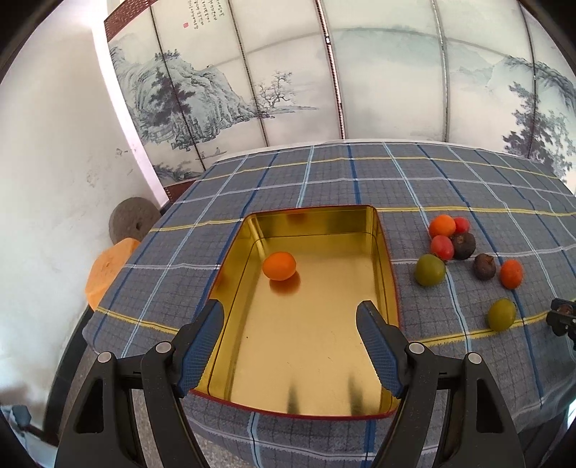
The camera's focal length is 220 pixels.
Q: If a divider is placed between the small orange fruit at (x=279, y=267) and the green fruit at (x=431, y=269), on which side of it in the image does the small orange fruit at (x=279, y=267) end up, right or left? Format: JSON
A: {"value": "left"}
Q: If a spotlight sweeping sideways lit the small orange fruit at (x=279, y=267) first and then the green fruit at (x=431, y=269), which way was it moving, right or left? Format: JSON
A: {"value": "right"}
